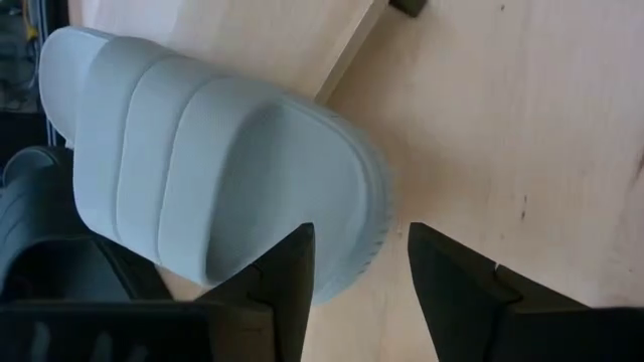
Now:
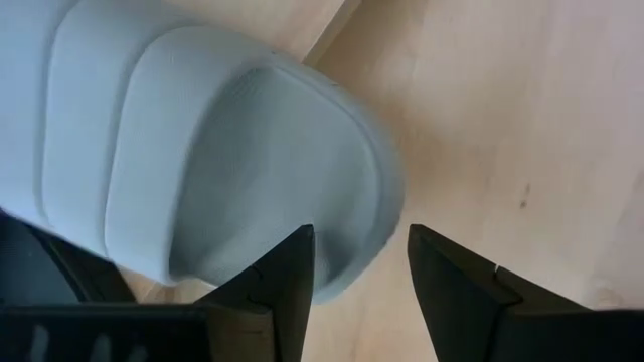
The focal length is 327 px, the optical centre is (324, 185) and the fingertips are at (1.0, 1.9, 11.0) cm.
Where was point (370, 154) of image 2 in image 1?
[361, 167]
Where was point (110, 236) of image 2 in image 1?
[161, 246]
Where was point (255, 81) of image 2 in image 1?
[269, 116]
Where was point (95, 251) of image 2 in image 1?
[144, 260]
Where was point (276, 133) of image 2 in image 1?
[286, 155]
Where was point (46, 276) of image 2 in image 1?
[103, 278]
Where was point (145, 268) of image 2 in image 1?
[188, 273]
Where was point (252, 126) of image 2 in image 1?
[267, 151]
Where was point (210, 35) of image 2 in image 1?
[234, 84]
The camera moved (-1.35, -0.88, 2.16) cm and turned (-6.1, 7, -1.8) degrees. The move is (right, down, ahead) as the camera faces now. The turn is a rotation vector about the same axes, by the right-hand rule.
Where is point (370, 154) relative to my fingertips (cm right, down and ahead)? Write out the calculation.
Match in image 1: (361, 167)
Lens distortion: small
With the camera's turn undone = (361, 167) rotated by (6.1, -7, 1.8) degrees = (322, 132)
Disparity in x = 322 - 370 = -48 px
Pixels from centre = 322 - 324 = -2 px
Depth = (focal length * move right - pixels from centre * move ahead) / disparity = (327 * (-1.35) - (-2) * 2.16) / (-48) = (-441.45 - (-4.32)) / (-48) = -437.13 / (-48) = 9.1 cm
Right of the camera = (x - centre x) * depth / focal length = (370 - 324) * 9.1 / 327 = 1.3 cm
Down from the camera = (y - centre y) * depth / focal length = (154 - 185) * 9.1 / 327 = -0.9 cm
Offset = (right, down, depth) - fingertips = (1.3, -0.9, 9.1) - (1.0, 1.9, 11.0) = (0.3, -2.8, -1.9) cm
Between the fingers? no
